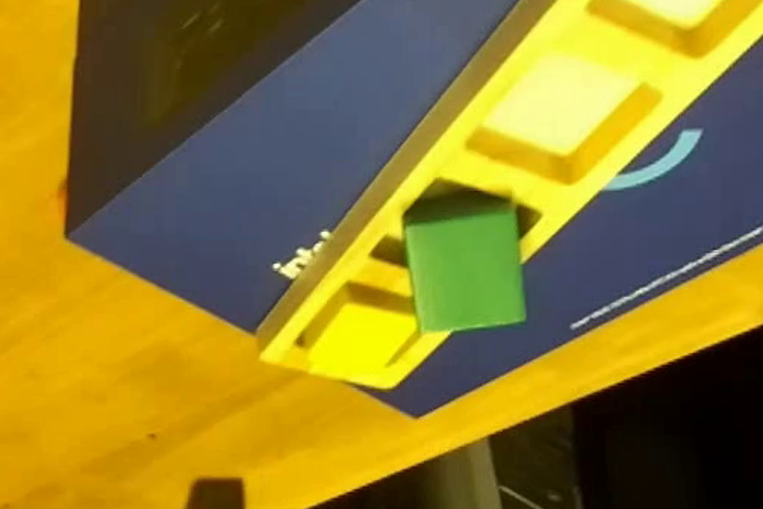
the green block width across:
1.3 inches.
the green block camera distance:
12.4 inches.
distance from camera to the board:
11.7 inches.
